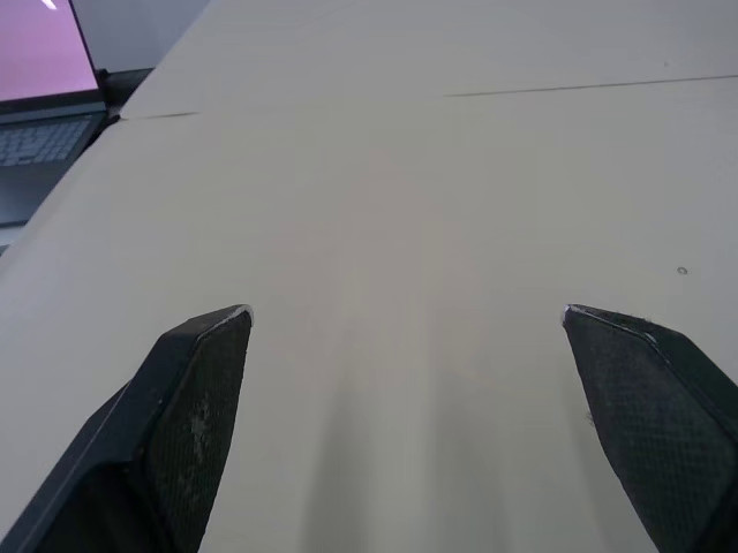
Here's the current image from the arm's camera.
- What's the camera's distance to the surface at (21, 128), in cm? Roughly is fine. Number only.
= 58
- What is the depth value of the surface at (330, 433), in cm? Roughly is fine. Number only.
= 15
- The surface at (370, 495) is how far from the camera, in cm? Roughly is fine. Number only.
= 13
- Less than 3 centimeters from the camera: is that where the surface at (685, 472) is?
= no
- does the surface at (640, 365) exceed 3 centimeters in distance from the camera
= yes
